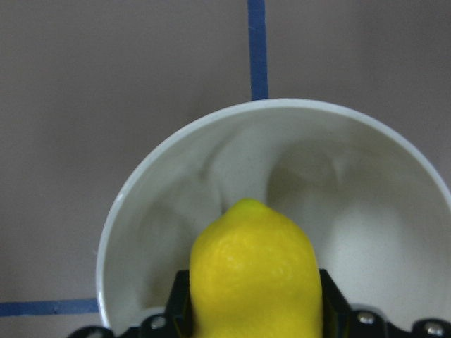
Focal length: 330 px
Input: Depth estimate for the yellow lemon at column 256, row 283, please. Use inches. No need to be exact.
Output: 5 inches.
